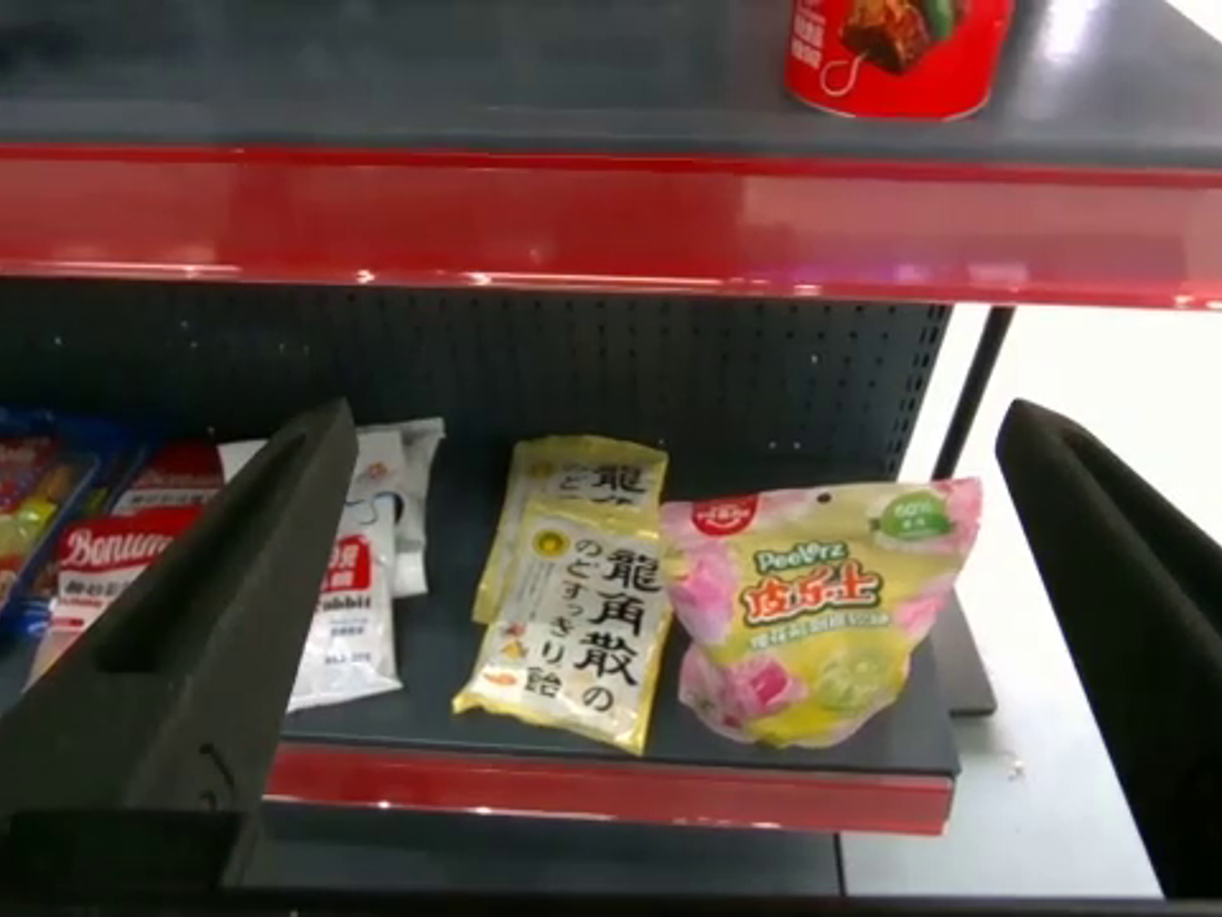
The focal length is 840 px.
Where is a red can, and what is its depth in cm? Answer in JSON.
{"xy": [892, 59], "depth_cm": 23.7}
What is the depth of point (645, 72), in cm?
28.3
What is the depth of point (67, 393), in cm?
74.1
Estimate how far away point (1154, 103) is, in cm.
25.9
